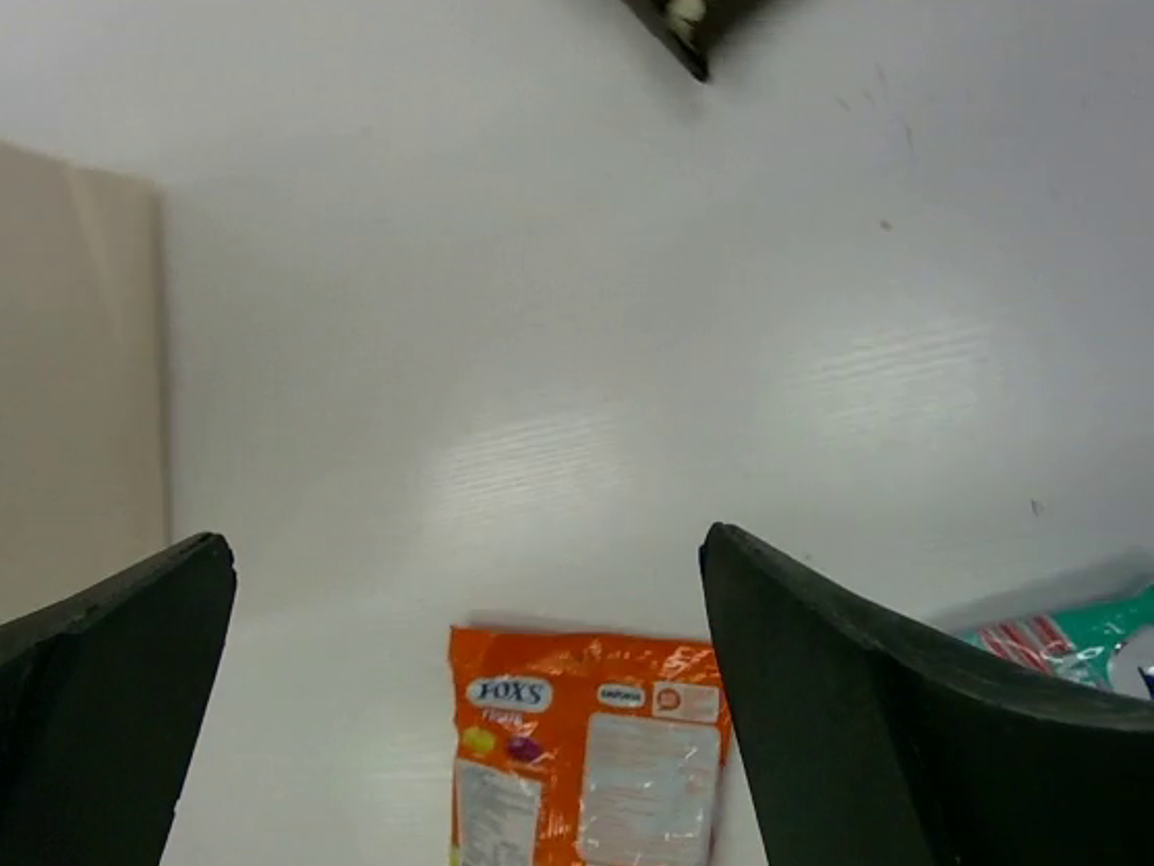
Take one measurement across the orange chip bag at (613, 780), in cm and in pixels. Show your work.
Actual size ≈ 12.3 cm
Edges: (454, 780), (717, 780)
Size in the image = 717 - 454 = 263 px
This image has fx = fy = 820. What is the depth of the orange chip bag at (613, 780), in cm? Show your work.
Distance from the camera = focal length · actual size / size in the image = 820 · 12.3 / 263 = 38.3 cm
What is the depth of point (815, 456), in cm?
35.8
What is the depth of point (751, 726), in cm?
12.4
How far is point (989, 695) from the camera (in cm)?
7.3
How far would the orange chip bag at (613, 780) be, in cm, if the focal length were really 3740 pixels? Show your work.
Distance from the camera = focal length · actual size / size in the image = 3740 · 12.3 / 263 = 174.9 cm
